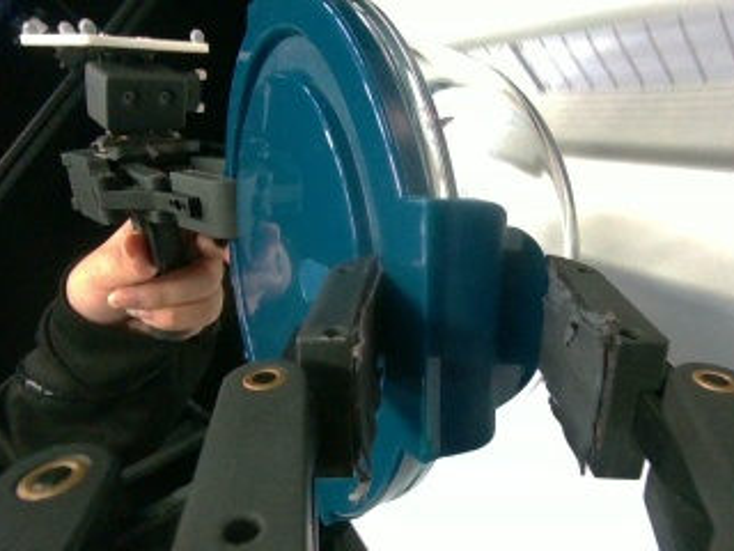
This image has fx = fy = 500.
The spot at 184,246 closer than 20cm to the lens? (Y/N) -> N
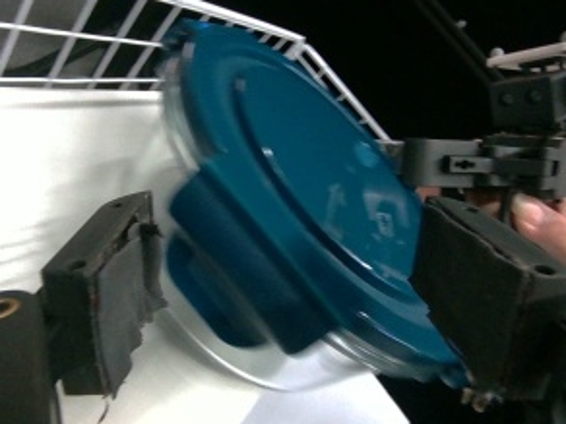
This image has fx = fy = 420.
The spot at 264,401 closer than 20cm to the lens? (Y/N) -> N
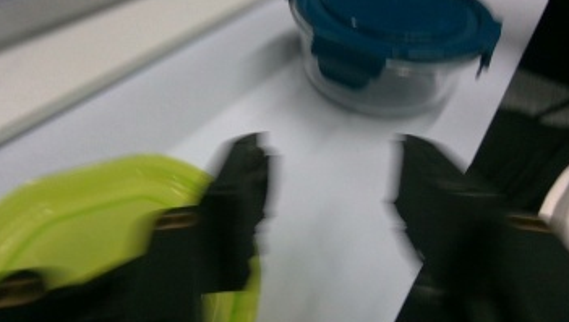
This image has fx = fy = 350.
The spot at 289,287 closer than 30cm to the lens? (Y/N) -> Y
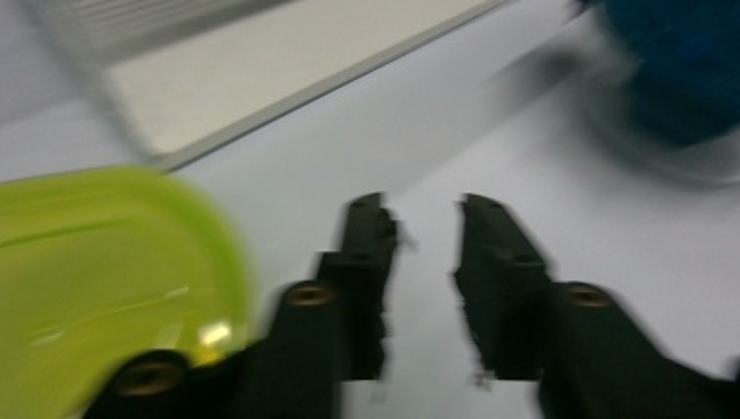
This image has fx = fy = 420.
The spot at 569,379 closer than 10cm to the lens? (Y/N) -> Y
